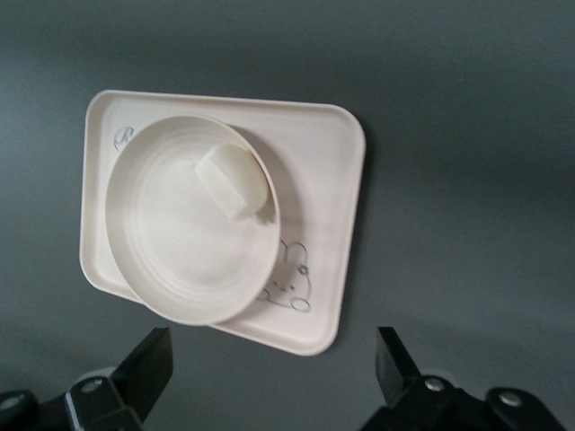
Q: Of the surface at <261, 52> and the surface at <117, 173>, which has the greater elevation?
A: The surface at <117, 173>.
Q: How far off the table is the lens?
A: Approx. 30.1 centimeters.
